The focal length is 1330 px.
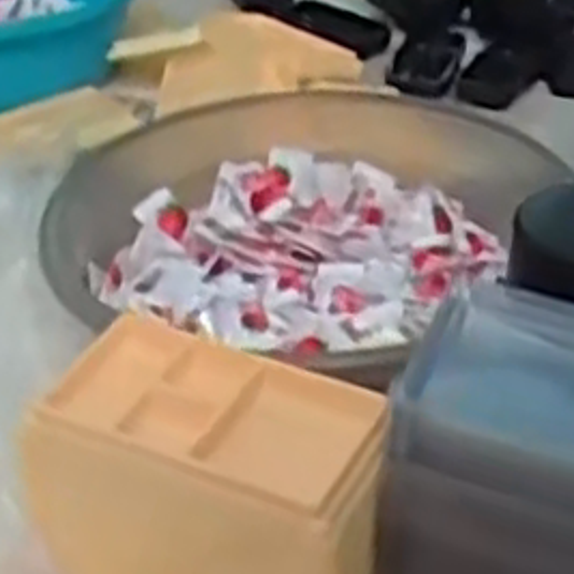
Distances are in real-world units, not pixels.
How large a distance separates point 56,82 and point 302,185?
328 mm

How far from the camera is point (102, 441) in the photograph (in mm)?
532

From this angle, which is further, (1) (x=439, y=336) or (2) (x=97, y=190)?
(2) (x=97, y=190)

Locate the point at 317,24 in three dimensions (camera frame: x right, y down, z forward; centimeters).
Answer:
(2.9, -25.3, 127.0)

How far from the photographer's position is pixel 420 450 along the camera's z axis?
0.502 metres

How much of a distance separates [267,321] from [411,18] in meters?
0.587

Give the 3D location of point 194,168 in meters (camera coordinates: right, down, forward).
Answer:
(-0.064, -0.082, 0.918)

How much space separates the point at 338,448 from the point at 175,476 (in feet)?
0.213

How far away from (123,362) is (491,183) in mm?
394

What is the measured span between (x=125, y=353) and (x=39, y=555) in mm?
88

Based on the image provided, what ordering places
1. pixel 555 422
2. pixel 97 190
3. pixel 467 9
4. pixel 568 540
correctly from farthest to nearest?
pixel 467 9, pixel 97 190, pixel 555 422, pixel 568 540

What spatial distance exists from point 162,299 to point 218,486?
221 millimetres

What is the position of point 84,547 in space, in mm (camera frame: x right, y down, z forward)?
(-84, 108, 570)

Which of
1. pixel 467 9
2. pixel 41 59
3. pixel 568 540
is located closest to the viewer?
pixel 568 540

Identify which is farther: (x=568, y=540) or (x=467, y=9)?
(x=467, y=9)

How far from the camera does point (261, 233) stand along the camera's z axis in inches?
31.59

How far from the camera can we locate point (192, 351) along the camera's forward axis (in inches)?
22.35

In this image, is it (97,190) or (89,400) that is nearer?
(89,400)

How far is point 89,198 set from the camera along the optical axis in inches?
33.04

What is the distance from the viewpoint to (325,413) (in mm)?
551

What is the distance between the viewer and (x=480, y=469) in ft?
1.638

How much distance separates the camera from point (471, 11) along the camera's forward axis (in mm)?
1220

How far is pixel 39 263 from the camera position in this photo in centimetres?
70.9
